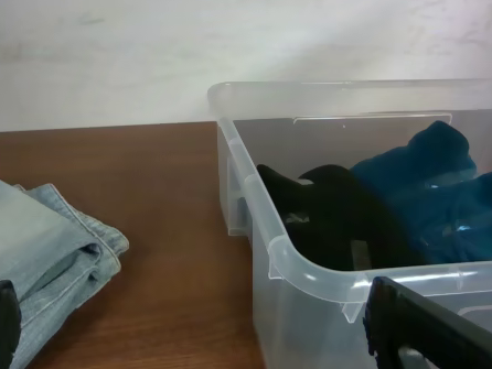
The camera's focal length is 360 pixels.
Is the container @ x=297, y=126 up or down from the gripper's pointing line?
Down.
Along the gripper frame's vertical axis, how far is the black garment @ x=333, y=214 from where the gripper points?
Down by 3.7 inches.
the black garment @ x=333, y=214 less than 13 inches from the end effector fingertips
Yes.
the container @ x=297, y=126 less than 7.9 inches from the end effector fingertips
No.
